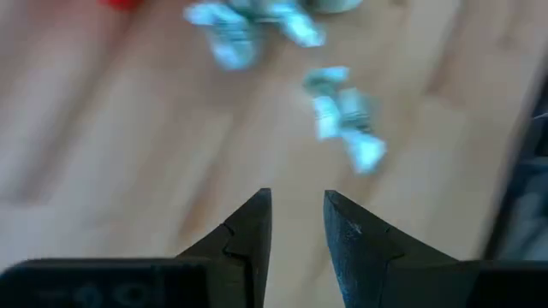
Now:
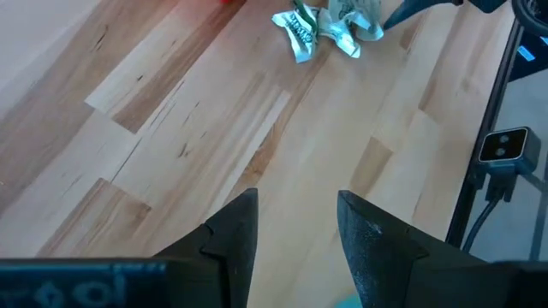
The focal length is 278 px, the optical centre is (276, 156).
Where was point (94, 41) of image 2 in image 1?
out of view
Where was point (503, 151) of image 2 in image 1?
out of view
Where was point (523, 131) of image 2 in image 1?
out of view
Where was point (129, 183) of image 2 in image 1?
hidden
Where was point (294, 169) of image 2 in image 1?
hidden
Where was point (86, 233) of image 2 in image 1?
out of view
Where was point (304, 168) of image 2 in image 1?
hidden
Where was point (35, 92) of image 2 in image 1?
out of view
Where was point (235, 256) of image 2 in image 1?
on the gripper
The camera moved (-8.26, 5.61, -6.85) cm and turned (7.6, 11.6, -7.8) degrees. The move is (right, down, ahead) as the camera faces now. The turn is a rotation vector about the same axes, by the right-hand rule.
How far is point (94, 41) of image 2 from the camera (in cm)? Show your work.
In image 1: out of view, so can't triangulate
Depth ≈ 21.8 cm
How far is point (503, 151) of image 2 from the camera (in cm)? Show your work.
In image 1: out of view, so can't triangulate
Depth ≈ 30.5 cm
